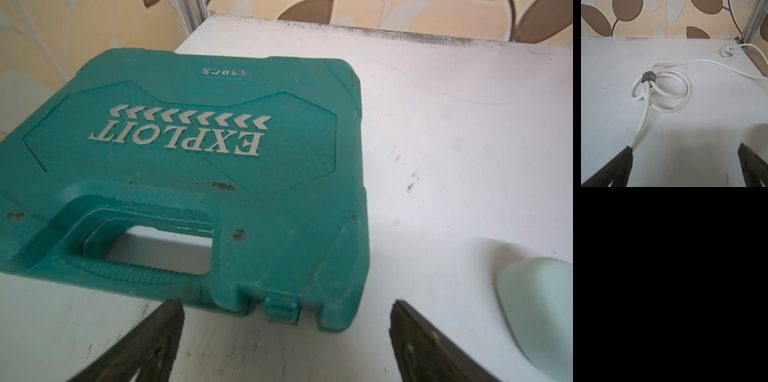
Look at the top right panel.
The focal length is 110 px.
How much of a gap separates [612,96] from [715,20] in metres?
0.425

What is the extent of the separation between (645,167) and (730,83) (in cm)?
23.0

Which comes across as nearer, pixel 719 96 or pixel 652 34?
pixel 719 96

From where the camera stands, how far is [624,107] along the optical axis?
0.210 m

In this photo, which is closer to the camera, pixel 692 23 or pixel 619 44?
pixel 619 44

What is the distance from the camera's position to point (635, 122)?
190mm

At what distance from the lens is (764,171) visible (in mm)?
64

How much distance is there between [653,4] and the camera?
1.164ft

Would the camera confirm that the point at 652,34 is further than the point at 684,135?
Yes

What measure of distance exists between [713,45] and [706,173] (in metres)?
0.354

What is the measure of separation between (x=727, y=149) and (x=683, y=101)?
0.347 ft

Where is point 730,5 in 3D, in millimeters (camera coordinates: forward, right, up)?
(353, 197, 286)

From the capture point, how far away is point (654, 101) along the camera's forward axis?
0.215 metres

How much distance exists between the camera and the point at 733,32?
409 mm

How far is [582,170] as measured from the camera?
152mm

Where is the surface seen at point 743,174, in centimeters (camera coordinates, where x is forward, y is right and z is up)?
(8.7, 6.0, -6.5)

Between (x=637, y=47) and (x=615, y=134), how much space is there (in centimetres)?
26.9

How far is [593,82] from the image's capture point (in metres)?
0.253

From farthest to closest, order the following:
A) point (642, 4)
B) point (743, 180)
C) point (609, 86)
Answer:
point (642, 4)
point (609, 86)
point (743, 180)

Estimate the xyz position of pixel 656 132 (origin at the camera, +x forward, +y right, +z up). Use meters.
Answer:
(0.180, -0.028, -0.059)

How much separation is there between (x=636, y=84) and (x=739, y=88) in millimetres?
235

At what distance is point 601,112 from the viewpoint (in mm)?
205

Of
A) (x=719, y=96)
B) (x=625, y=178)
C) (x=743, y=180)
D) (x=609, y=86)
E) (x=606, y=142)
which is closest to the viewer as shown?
(x=625, y=178)
